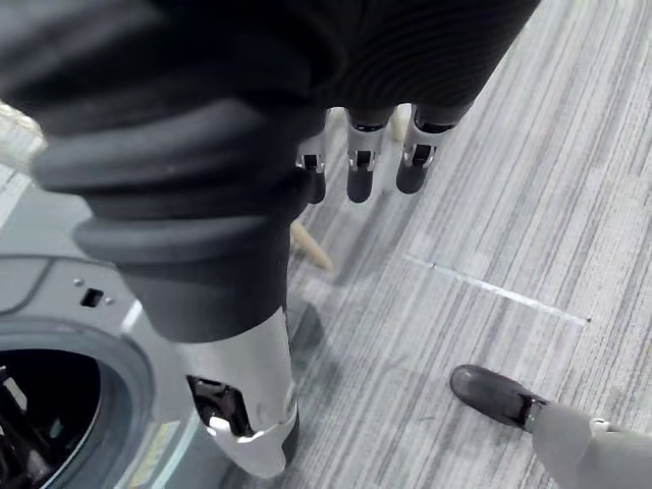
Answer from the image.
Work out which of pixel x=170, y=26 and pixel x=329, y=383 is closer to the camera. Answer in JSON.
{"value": "pixel x=170, y=26"}
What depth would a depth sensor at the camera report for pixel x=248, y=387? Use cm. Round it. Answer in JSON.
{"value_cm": 6}
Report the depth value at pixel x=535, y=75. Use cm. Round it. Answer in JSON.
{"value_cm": 67}
